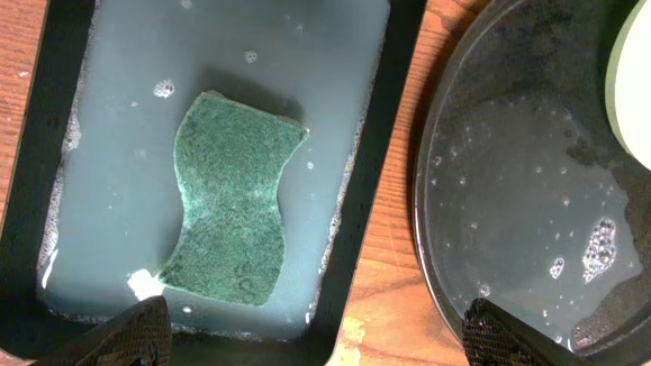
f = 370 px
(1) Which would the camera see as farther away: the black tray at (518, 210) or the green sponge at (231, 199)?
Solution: the black tray
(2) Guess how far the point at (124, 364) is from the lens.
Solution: ~7.3 cm
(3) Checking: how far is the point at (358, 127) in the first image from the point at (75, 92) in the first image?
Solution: ~17.0 cm
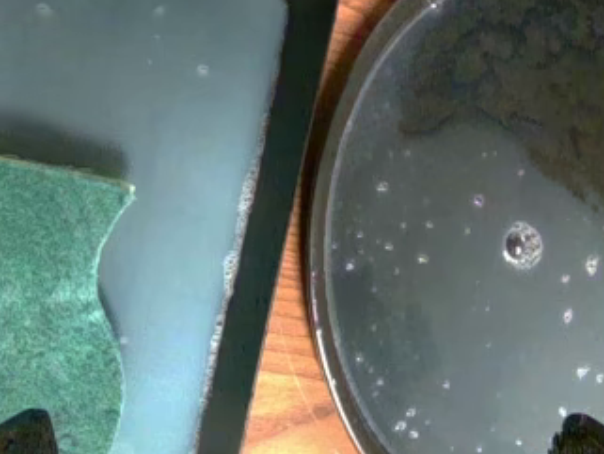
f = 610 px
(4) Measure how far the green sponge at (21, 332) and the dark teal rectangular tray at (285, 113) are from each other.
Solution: ~14.3 cm
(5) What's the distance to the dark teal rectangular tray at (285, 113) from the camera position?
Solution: ~28.0 cm
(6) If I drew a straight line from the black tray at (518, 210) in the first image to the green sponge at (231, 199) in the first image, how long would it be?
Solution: ~22.7 cm
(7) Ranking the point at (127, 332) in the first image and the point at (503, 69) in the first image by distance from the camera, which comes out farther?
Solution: the point at (503, 69) in the first image
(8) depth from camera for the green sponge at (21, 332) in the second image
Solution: ~22.2 cm
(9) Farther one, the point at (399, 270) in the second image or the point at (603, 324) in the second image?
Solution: the point at (603, 324) in the second image
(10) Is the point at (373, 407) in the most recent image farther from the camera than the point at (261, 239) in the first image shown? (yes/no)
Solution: yes
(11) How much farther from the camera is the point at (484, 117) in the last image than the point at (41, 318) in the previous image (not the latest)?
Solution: 13.1 cm
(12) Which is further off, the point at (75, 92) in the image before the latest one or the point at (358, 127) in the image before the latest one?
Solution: the point at (358, 127) in the image before the latest one
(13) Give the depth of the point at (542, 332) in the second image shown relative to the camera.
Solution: ~36.0 cm
